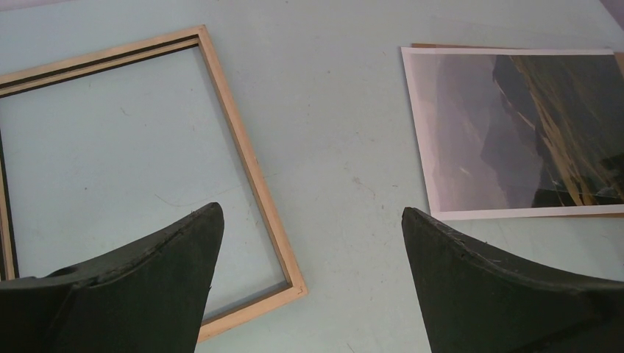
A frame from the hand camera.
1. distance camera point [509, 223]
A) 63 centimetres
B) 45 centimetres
B)
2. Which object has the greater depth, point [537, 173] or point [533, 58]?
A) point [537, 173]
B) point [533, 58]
B)
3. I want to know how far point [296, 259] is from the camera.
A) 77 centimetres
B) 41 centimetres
B)
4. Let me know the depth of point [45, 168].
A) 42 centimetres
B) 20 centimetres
A)
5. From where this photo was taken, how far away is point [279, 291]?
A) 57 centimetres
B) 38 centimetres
B)
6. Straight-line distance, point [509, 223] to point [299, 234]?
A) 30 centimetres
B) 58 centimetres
A)
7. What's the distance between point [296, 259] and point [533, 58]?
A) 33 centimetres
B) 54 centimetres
B)
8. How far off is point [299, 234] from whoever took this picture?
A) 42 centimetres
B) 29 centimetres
A)
